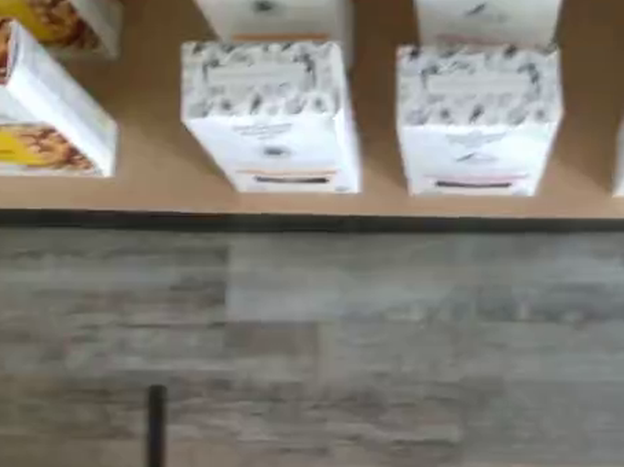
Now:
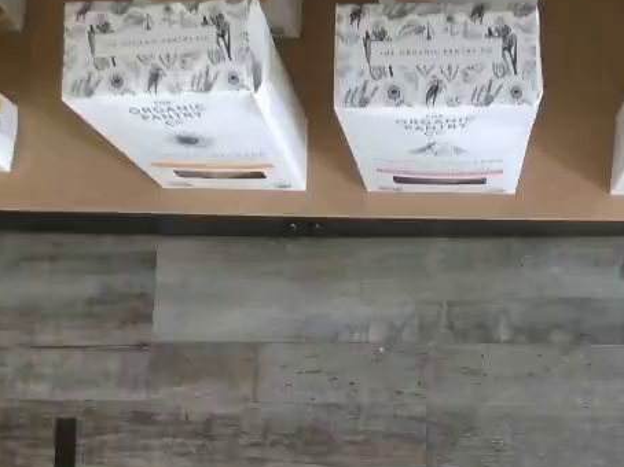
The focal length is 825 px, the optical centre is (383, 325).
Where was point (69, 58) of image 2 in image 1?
[187, 86]
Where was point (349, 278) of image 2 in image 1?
[394, 267]
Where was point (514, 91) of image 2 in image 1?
[539, 113]
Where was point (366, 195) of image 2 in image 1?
[410, 197]
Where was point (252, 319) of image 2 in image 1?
[311, 302]
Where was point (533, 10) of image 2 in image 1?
[555, 49]
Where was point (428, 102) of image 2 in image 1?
[471, 122]
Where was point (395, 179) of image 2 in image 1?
[437, 183]
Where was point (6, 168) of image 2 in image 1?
[108, 174]
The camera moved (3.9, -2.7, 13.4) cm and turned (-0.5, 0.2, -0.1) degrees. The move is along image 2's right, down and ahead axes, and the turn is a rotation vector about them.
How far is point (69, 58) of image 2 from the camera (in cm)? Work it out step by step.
In image 1: (187, 86)
Lens distortion: small
Without the rotation = (187, 86) rotated by (0.5, -0.2, 0.1) degrees = (184, 78)
Parallax in x = 184 - 69 = 115 px
Pixels from centre = 184 - 383 = -199 px
Depth = (focal length * move right - pixels from centre * move ahead) / parallax = (825 * 3.9 - (-199) * 13.4) / 115 = (3217.5 - (-2666.6)) / 115 = 5884.1 / 115 = 51.2 cm
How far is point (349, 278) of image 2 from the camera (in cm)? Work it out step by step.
In image 1: (394, 267)
Lens distortion: small
Without the rotation = (394, 267) rotated by (0.5, -0.2, 0.1) degrees = (391, 260)
Parallax in x = 391 - 349 = 42 px
Pixels from centre = 391 - 383 = 8 px
Depth = (focal length * move right - pixels from centre * move ahead) / parallax = (825 * 3.9 - 8 * 13.4) / 42 = (3217.5 - 107.2) / 42 = 3110.3 / 42 = 74.1 cm
